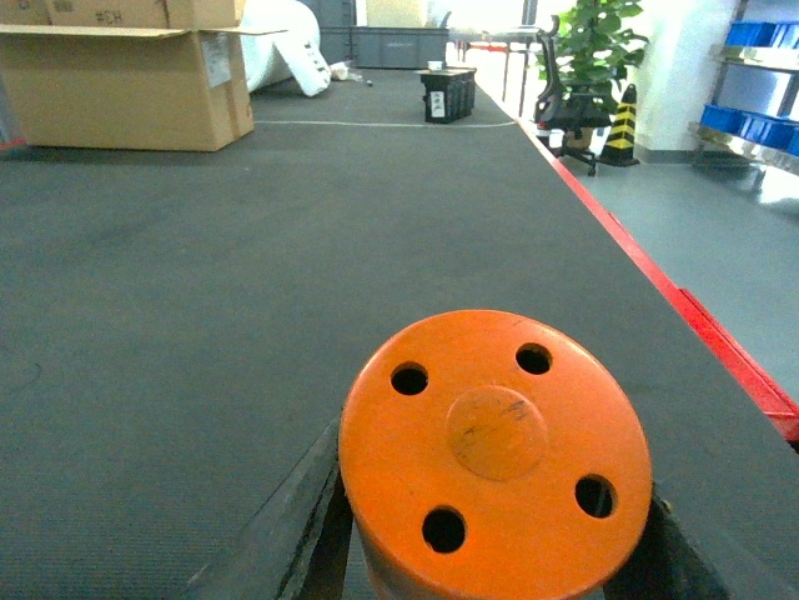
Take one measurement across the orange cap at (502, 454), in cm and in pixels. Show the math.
True size ~ 4.4 cm
Opposite edges: (340, 453), (648, 456)
Size in the image = sqrt((648 - 340)**2 + (456 - 453)**2) = 308 px
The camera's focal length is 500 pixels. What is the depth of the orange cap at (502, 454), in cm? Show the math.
Depth = focal length * true size / size in the image = 500 * 4.4 / 308 = 7.1 cm
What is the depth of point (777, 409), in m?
0.43
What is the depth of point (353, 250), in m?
0.69
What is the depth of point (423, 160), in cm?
111.0
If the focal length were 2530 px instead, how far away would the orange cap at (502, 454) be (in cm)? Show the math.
Depth = focal length * true size / size in the image = 2530 * 4.4 / 308 = 36.1 cm
